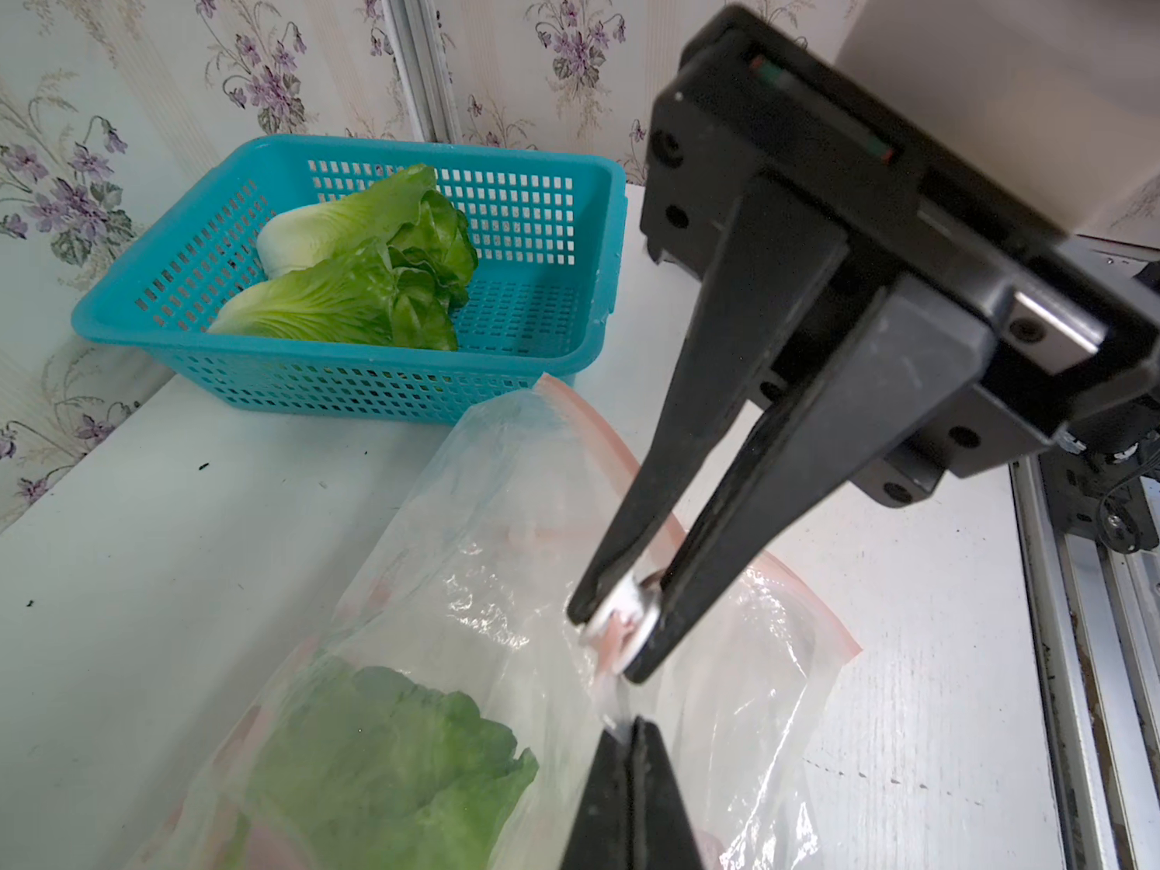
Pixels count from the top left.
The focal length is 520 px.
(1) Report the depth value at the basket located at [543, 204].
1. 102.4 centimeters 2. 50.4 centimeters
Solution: 2
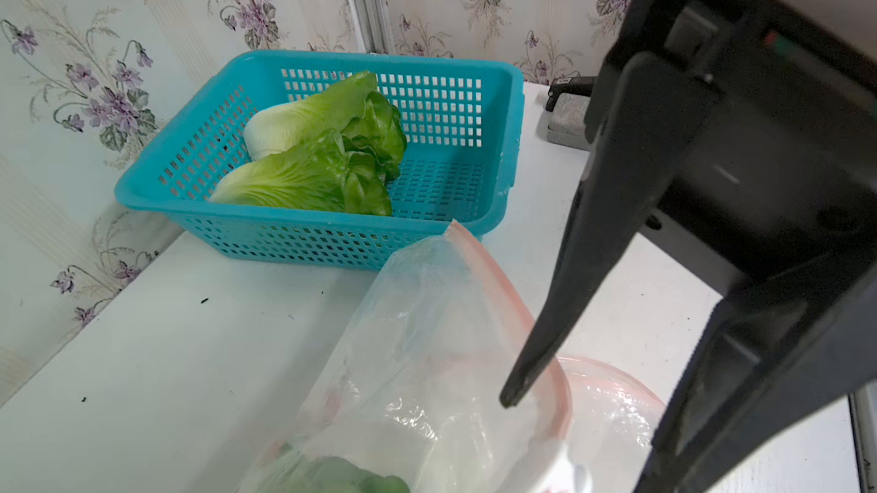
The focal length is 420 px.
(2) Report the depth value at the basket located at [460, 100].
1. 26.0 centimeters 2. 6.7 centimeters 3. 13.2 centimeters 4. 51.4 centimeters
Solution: 4
